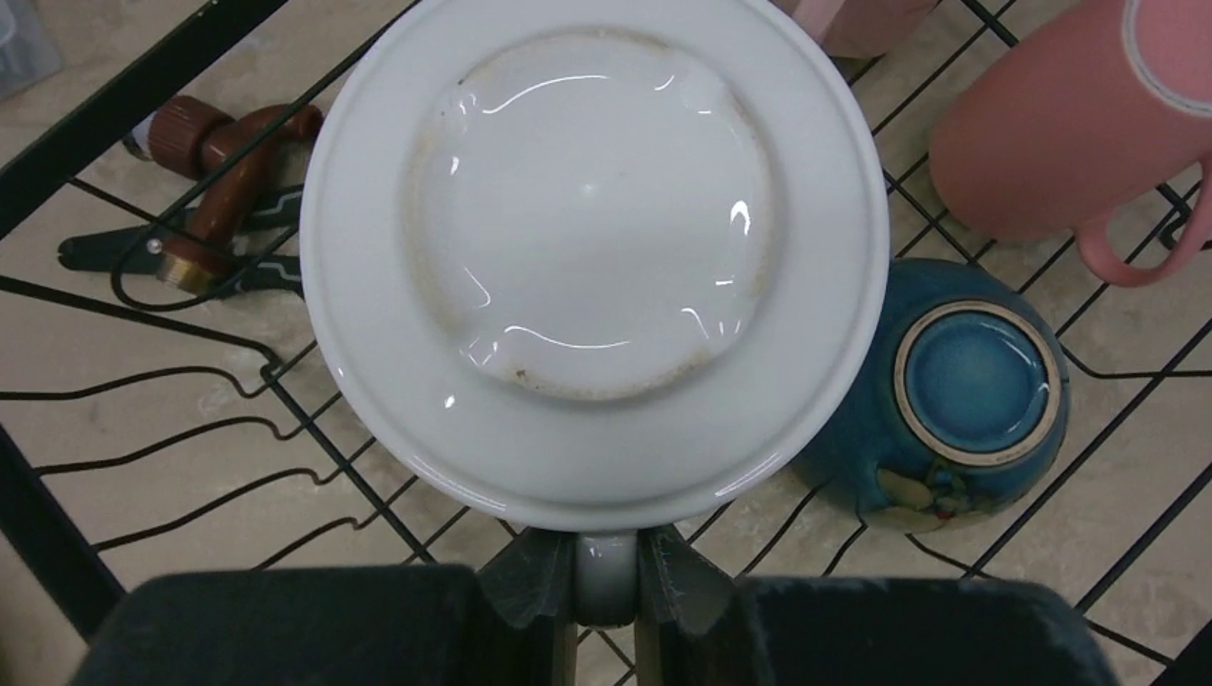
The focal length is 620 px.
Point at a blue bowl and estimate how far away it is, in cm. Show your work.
Location: (936, 446)
Endpoints: (890, 526), (1010, 288)
Size in pixels = √((1010 − 890)² + (526 − 288)²) = 267 px
Physical size ≈ 10.3 cm
Distance = focal length × physical size / size in pixels = 620 × 10.3 / 267 = 23.9 cm
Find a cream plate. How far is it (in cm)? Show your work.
Location: (595, 206)
Endpoints: (305, 265), (885, 265)
Size in pixels = 885 − 305 = 580 px
Physical size ≈ 9.8 cm
Distance = focal length × physical size / size in pixels = 620 × 9.8 / 580 = 10.5 cm
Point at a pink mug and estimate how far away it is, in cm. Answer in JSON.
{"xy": [1079, 122], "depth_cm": 22.1}
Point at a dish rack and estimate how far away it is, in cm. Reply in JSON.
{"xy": [60, 553], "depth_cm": 15.4}
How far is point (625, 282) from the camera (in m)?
0.098
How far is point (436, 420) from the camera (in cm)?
10.2
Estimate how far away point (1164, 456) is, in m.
0.314
